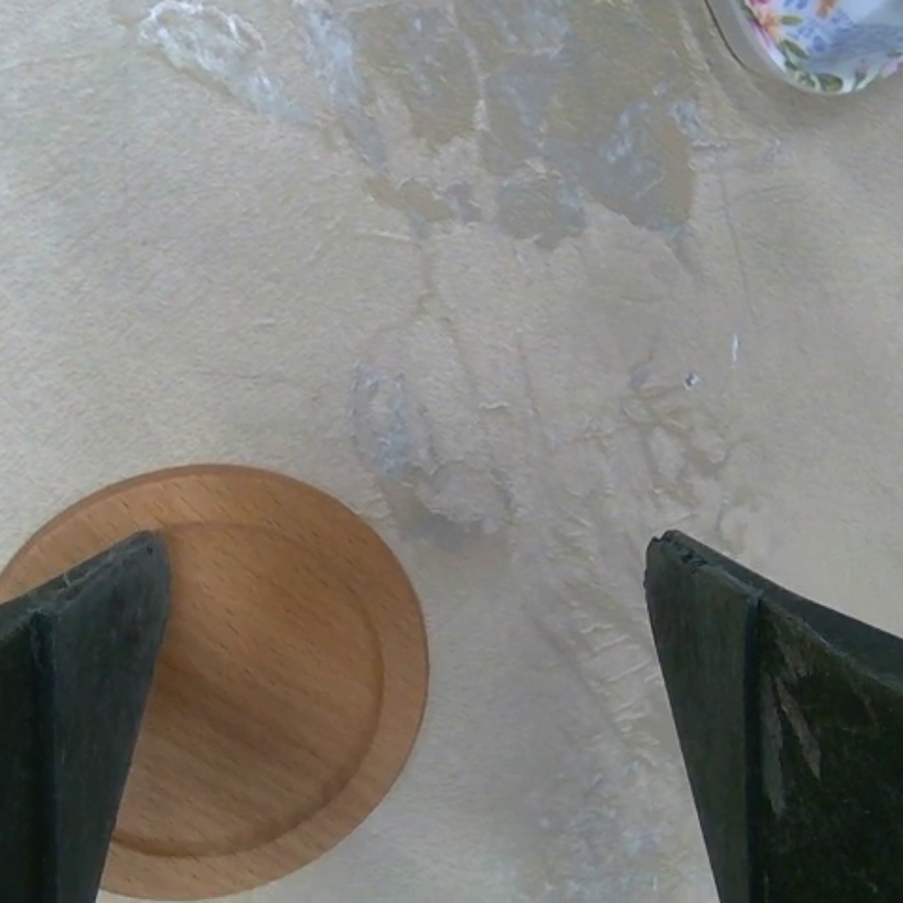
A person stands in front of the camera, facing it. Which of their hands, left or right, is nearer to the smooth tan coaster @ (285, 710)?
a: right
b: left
a
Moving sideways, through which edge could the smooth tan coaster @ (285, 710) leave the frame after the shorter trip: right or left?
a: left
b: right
a
